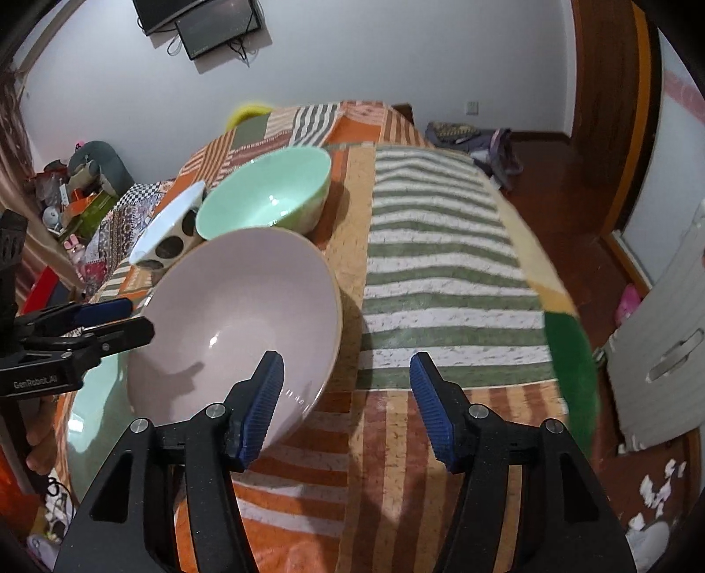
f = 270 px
Taking depth into account, what's the distance between the green bowl at [269, 194] and the pink bowl at [238, 326]? Roughly is fine. Reply in plain English.
Answer: The pink bowl at [238, 326] lies at a distance from the green bowl at [269, 194] of about 172 millimetres.
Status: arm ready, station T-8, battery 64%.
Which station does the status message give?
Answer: Station T-8
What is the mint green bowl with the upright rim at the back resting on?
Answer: It is resting on a table covered with a striped, patchwork-style cloth.
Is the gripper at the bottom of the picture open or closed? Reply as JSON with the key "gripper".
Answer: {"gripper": "open"}
Which is nearest the camera out of the green bowl at [269, 194] and the spot at pixel [280, 472]? Reply in plain English.
Answer: Weighing the green bowl at [269, 194] against the spot at pixel [280, 472] for camera distance, the nearer is the spot at pixel [280, 472].
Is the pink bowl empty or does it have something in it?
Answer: The pink bowl is empty.
